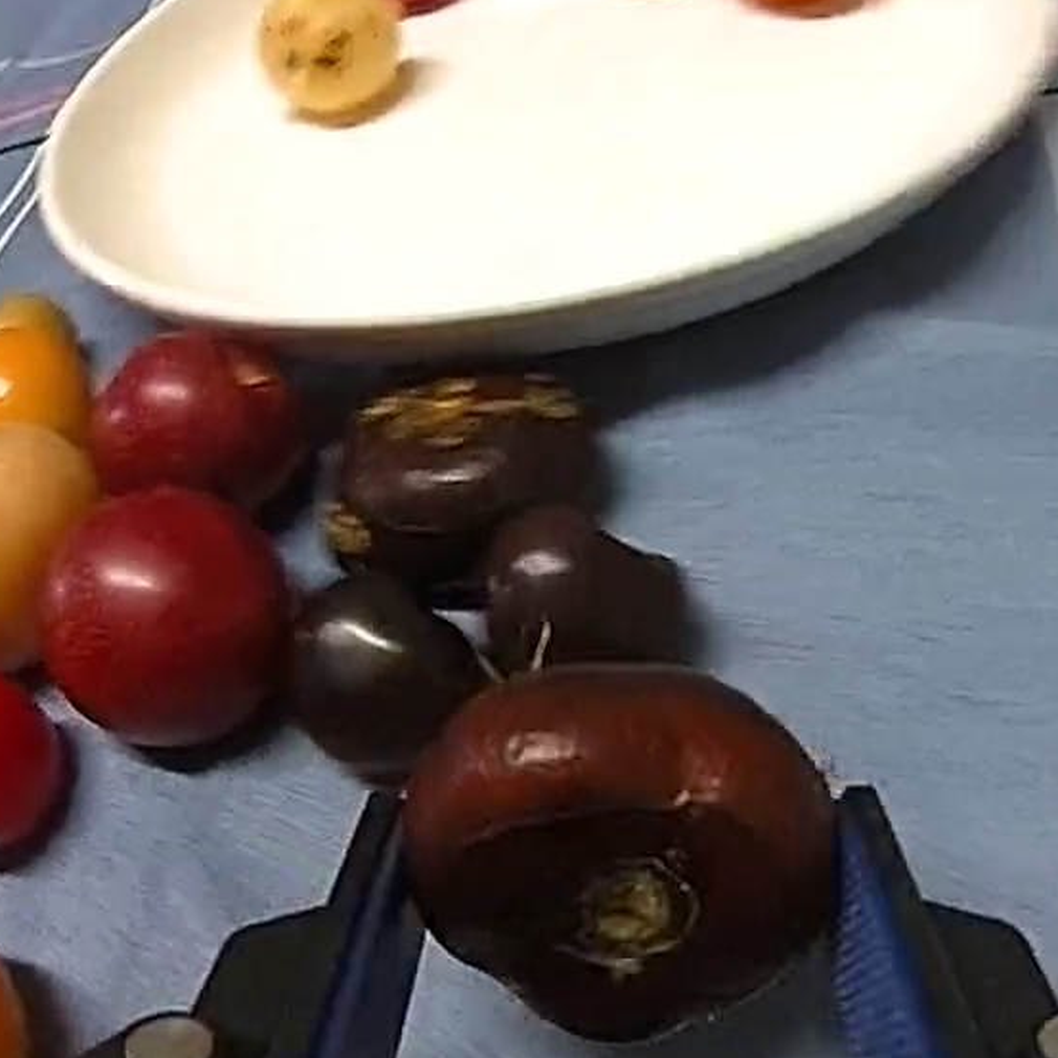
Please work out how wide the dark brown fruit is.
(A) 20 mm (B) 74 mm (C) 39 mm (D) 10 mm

(C) 39 mm

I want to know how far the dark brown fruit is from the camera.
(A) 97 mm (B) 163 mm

(A) 97 mm

